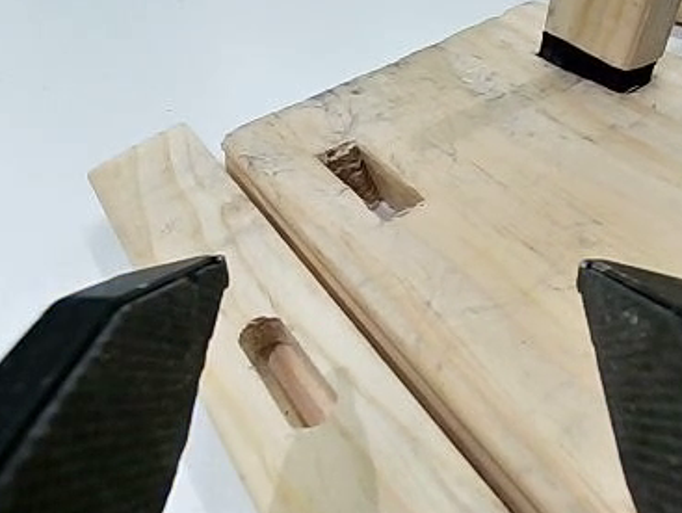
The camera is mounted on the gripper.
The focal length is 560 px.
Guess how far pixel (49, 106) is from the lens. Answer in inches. 10.5
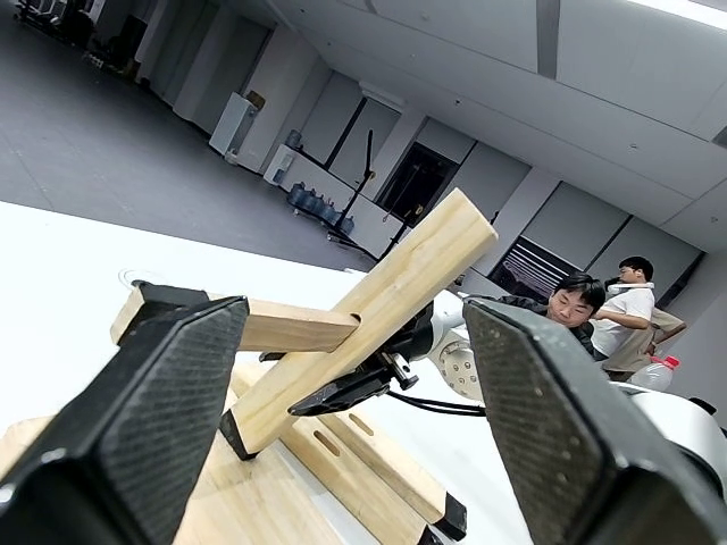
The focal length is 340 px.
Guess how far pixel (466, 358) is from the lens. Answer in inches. 13.9
